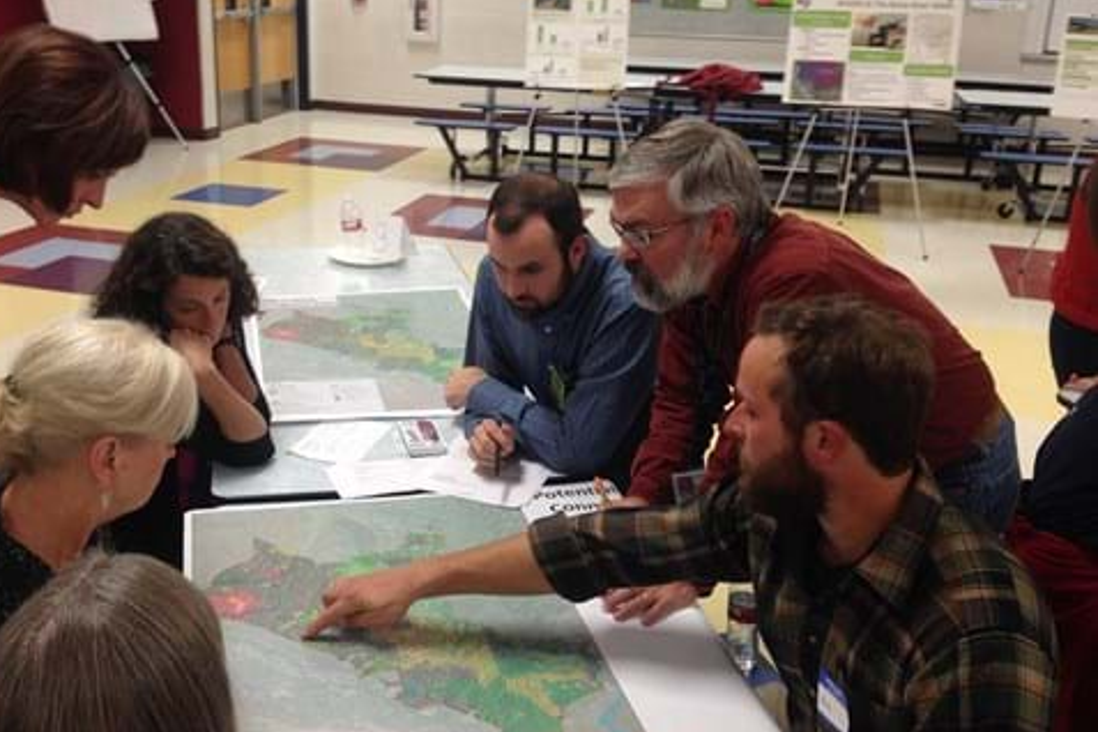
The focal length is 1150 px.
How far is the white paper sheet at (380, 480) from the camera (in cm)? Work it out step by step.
Edges: (329, 479), (432, 469)
Actual span ≈ 19.3 cm
Span in the image = √((432 − 329)² + (479 − 469)²) = 103 px
Distance = focal length × actual span / span in the image = 1150 × 19.3 / 103 = 215.5 cm
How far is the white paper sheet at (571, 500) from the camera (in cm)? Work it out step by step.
Edges: (520, 509), (620, 494)
Actual span ≈ 18.1 cm
Span in the image = √((620 − 520)² + (509 − 494)²) = 101 px
Distance = focal length × actual span / span in the image = 1150 × 18.1 / 101 = 206.1 cm
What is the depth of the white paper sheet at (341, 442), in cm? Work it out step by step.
Edges: (292, 446), (380, 440)
Actual span ≈ 17.8 cm
Span in the image = √((380 − 292)² + (446 − 440)²) = 88 px
Distance = focal length × actual span / span in the image = 1150 × 17.8 / 88 = 232.6 cm
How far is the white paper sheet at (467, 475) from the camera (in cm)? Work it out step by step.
Edges: (436, 460), (537, 492)
Actual span ≈ 19.8 cm
Span in the image = √((537 − 436)² + (492 − 460)²) = 106 px
Distance = focal length × actual span / span in the image = 1150 × 19.8 / 106 = 214.8 cm
